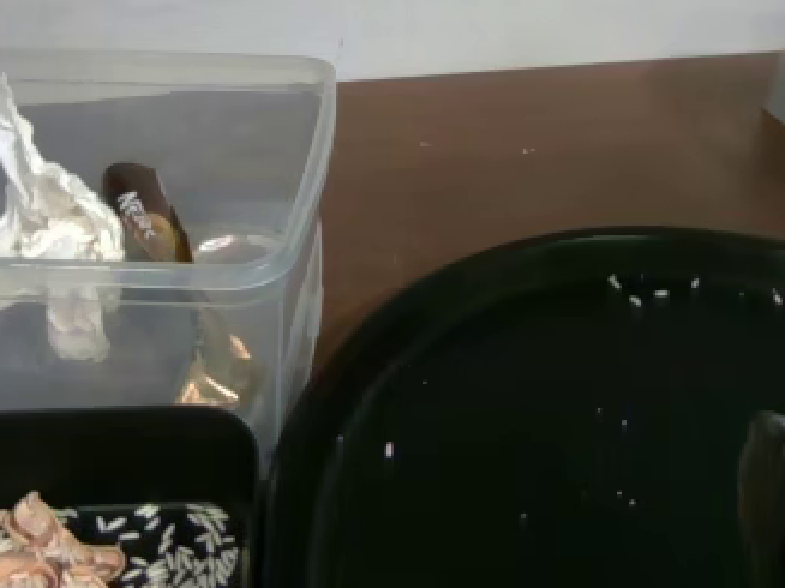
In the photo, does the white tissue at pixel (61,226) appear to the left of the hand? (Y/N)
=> Y
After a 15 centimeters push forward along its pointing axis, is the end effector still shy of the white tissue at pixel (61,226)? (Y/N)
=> Y
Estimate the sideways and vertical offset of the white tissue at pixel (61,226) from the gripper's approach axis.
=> 13.6 centimeters left, 9.9 centimeters down
